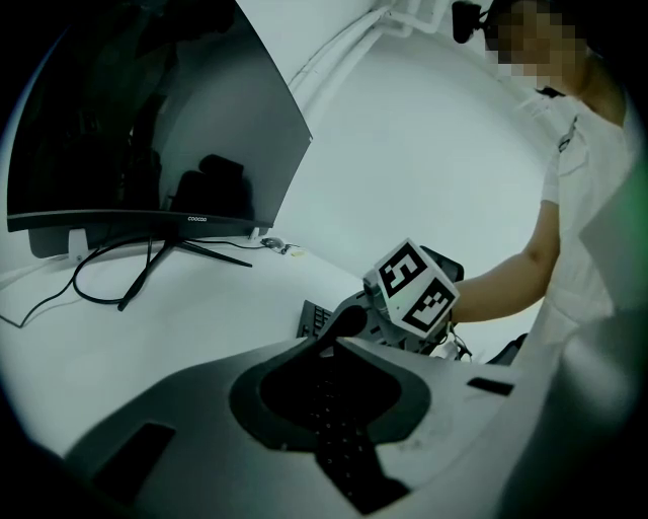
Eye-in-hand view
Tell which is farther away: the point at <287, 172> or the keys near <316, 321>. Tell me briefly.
I think the point at <287, 172>.

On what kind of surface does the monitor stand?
The monitor stands on a white desk or table top.

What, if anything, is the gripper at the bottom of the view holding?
Nothing that can be seen

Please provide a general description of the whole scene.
A dark curved monitor and a keyboard rest on a white surface in front of a pale wall. To the right, a person in light clothing with a blurred face extends an arm towards a device bearing a white cube with black and white square markers. Part of a grey and black gripper fills the lower part of the view.

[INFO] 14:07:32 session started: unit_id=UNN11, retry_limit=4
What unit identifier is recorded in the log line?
UNN11

